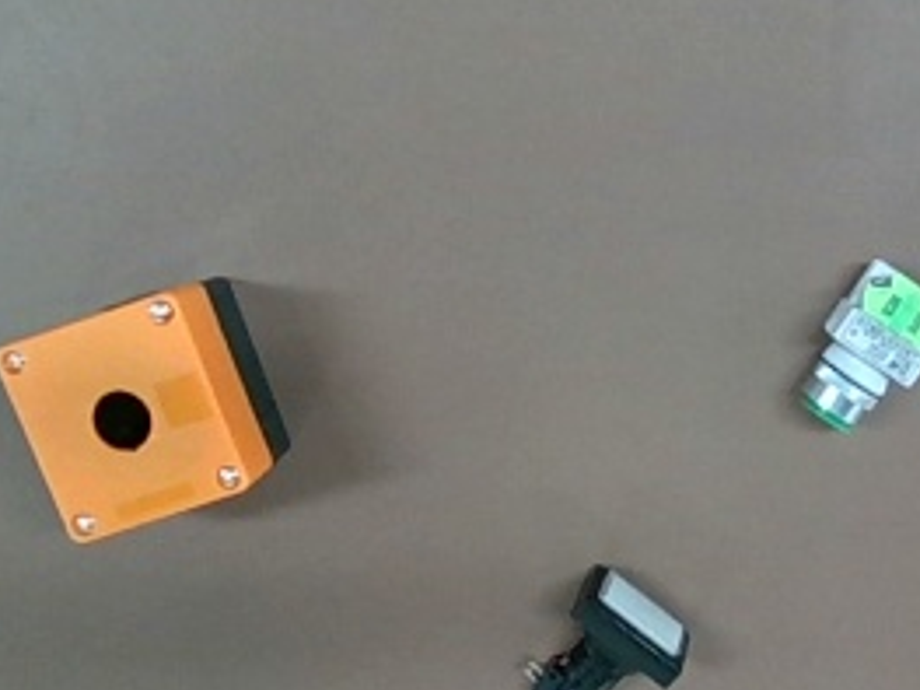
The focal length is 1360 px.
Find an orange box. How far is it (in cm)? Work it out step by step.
Position in the image: (145, 408)
Edges: (110, 308), (179, 514)
Size in the image = √((179 - 110)² + (514 - 308)²) = 217 px
Physical size ≈ 7.7 cm
Depth = focal length · physical size / size in the image = 1360 · 7.7 / 217 = 48.3 cm
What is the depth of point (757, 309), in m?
0.543
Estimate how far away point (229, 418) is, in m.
0.487
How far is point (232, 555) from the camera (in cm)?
56.3
